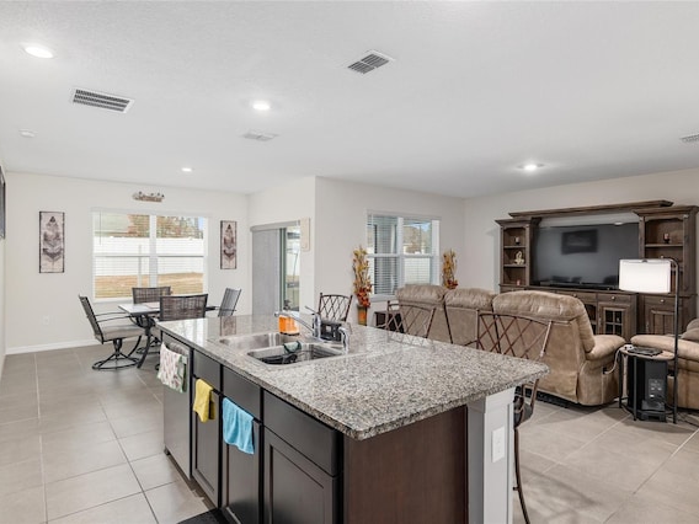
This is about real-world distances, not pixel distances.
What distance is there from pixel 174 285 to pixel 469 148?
5.52 metres

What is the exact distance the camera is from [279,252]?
8196mm

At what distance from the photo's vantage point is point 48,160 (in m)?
5.42

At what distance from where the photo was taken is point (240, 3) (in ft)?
6.77

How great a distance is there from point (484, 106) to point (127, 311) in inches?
186

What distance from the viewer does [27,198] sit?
20.6 ft

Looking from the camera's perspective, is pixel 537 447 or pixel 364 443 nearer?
pixel 364 443

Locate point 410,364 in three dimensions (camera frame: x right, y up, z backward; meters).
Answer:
(0.29, -0.49, -2.02)

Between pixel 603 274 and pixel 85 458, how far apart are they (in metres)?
6.57

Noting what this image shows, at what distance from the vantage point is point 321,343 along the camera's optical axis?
102 inches

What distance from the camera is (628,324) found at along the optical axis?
18.4ft

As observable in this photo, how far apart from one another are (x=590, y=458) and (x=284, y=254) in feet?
20.3

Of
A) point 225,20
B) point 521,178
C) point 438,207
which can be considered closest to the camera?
point 225,20

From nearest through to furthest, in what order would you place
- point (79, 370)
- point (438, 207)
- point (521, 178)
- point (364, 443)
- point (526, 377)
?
point (364, 443) < point (526, 377) < point (79, 370) < point (521, 178) < point (438, 207)

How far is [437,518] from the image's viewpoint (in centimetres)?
161

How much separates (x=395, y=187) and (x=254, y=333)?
4.85 metres

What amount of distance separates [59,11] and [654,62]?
3.36 m

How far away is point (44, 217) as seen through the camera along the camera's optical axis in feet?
21.0

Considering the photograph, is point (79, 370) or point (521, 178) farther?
point (521, 178)

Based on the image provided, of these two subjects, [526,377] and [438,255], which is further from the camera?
[438,255]

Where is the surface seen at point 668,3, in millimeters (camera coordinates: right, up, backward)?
(1528, 1239, -1988)

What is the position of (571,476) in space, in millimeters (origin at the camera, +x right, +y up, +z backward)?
(1417, -1368, -2670)

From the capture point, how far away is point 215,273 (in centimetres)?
786
